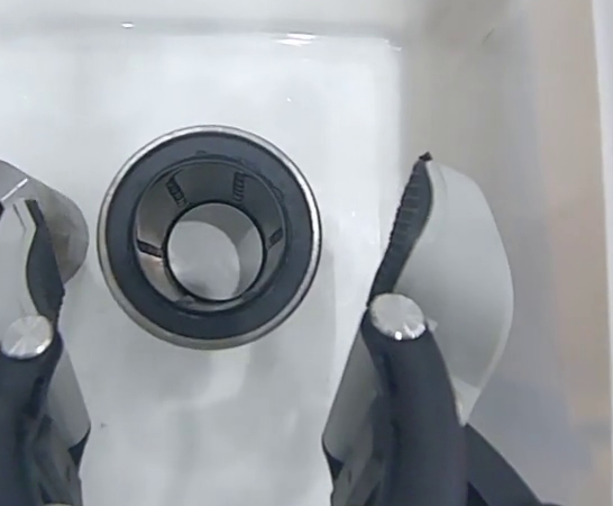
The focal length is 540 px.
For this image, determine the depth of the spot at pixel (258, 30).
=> 19.5cm
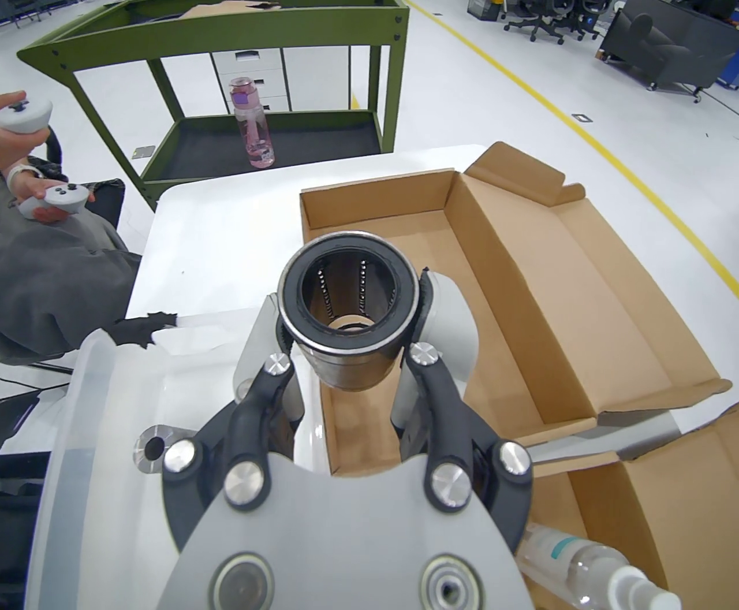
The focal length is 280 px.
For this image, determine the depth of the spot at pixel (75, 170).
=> 155.5cm
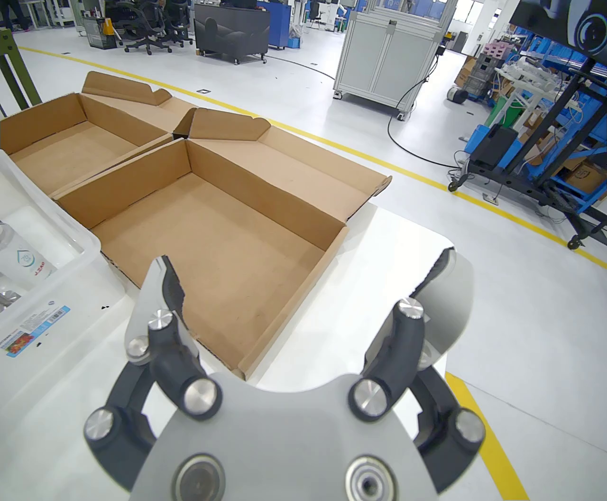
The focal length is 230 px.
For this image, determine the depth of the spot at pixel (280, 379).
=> 24.1cm
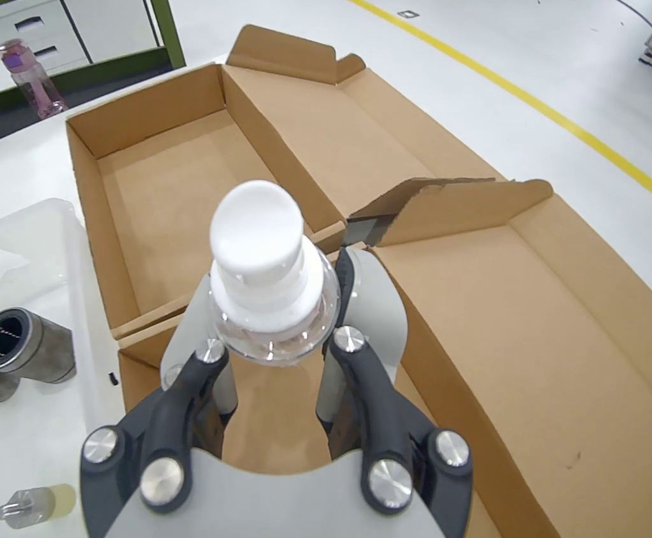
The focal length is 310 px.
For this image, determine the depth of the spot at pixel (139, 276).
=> 30.6cm
